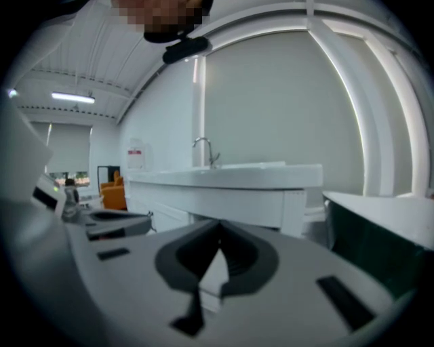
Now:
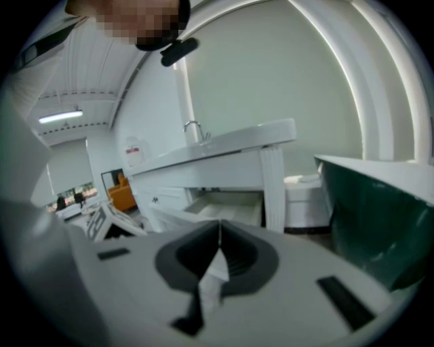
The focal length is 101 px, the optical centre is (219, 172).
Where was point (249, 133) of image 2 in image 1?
[275, 173]
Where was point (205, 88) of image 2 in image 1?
[220, 107]
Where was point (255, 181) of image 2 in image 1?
[272, 222]
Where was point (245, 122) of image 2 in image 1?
[255, 148]
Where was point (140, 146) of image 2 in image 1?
[143, 149]
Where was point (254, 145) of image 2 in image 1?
[279, 186]
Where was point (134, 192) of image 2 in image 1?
[127, 195]
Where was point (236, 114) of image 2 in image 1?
[246, 139]
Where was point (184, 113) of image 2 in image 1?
[195, 128]
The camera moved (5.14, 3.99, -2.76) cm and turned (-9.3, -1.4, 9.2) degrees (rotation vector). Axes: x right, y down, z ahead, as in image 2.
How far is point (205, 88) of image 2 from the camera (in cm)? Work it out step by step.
Same point in image 1: (220, 107)
Lens distortion: too large to triangulate
Estimated depth ~ 83.6 cm
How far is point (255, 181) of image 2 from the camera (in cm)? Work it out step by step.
Same point in image 1: (272, 222)
Lens distortion: too large to triangulate
Estimated depth ~ 24.8 cm
